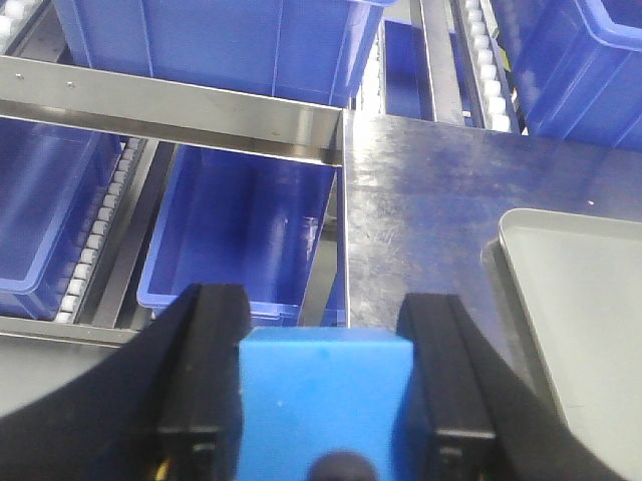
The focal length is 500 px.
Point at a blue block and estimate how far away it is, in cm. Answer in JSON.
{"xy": [326, 402], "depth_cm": 9.1}
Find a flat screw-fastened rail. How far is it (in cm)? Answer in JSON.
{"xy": [172, 114], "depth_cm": 58.4}
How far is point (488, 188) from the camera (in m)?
0.486
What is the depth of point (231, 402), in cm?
8.3
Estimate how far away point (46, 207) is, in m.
1.028
